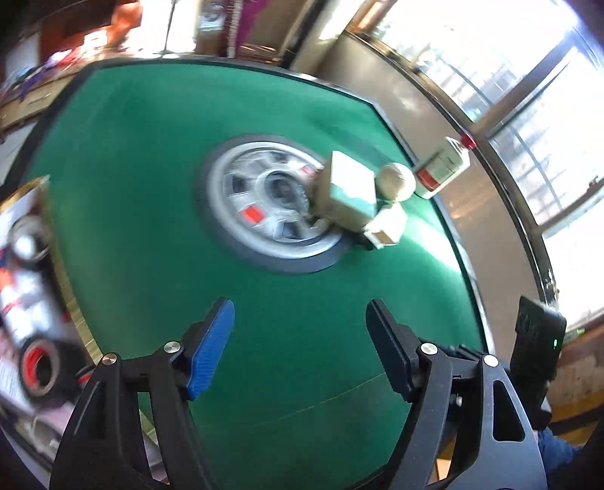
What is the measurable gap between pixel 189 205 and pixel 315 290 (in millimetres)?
176

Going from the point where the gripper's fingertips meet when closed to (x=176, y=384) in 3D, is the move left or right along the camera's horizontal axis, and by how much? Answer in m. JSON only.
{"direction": "left", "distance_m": 0.039}

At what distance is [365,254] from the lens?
1.068ft

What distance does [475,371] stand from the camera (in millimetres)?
62

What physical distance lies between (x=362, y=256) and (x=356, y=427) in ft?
0.759

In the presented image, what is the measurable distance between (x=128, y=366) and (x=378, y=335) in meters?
0.105

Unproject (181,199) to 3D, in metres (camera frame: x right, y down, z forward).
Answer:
(-0.137, -0.055, 0.243)

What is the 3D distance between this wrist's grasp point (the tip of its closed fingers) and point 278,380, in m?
0.124

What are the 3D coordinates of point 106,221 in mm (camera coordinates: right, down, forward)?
(-213, -28, 191)

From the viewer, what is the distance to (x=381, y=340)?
0.091 meters

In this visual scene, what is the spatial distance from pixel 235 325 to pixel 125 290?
0.117 metres

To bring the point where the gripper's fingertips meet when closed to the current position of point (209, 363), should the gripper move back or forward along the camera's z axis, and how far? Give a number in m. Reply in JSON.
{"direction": "back", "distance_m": 0.052}

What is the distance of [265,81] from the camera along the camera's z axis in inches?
17.44

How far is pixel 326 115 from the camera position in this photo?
0.467 meters

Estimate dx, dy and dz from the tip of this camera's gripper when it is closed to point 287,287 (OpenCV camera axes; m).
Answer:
(-0.012, 0.011, 0.123)

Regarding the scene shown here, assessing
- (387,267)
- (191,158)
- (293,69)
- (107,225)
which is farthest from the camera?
(293,69)

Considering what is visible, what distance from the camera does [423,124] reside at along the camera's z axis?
1102mm

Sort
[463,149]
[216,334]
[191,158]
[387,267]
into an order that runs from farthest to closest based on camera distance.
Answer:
[463,149], [387,267], [191,158], [216,334]

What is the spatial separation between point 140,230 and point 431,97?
149.0 centimetres

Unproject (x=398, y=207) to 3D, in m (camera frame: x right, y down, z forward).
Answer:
(0.175, -0.069, 0.380)

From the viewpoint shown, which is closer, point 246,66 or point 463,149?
point 463,149

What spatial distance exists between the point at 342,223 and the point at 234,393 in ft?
0.805

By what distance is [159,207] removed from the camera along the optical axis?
226 millimetres

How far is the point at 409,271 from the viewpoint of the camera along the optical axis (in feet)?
1.155

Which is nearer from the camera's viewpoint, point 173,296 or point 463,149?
point 173,296

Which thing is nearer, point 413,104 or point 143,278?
point 143,278

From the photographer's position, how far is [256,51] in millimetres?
1207
